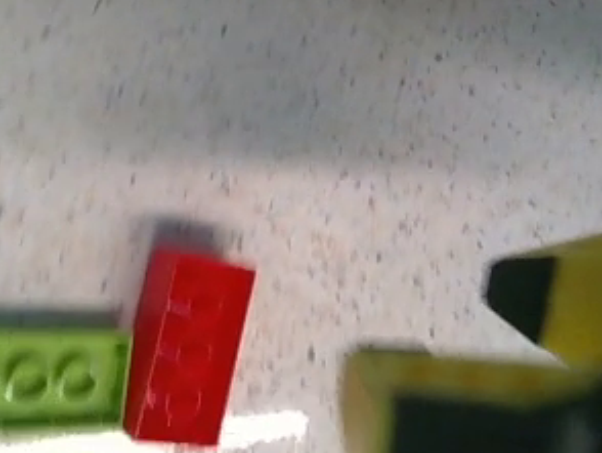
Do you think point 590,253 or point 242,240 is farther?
point 242,240

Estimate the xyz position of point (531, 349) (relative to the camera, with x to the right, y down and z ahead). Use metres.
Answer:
(0.109, 0.057, 0.391)

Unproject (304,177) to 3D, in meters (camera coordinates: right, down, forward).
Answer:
(0.001, -0.020, 0.316)

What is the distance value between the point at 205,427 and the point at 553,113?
0.22 meters

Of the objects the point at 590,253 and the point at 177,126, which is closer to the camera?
the point at 590,253

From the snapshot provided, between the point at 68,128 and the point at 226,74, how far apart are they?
6.2 centimetres

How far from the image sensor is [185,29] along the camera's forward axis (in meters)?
0.28

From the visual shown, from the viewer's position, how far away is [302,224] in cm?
31.7

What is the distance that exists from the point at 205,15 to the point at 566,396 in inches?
7.81

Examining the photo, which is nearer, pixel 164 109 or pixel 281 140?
pixel 164 109

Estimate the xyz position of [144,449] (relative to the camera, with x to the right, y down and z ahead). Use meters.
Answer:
(-0.056, 0.078, 0.294)

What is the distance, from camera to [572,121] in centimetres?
39.2

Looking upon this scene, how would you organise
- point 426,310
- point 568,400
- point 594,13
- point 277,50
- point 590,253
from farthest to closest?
point 594,13 → point 426,310 → point 277,50 → point 590,253 → point 568,400

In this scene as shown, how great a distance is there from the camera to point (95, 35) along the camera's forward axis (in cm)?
26.6

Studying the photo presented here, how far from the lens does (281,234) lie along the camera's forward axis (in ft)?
1.03

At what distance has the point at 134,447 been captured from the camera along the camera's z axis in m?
0.29

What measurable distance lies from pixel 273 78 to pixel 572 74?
0.17m

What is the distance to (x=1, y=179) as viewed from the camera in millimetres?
256

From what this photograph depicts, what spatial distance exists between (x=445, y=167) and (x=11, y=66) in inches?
7.43

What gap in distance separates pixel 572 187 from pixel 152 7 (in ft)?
0.75

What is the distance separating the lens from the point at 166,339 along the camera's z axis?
0.27 metres

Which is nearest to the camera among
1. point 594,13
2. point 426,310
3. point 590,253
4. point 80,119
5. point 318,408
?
point 590,253

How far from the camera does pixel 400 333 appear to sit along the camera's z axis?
1.145 feet
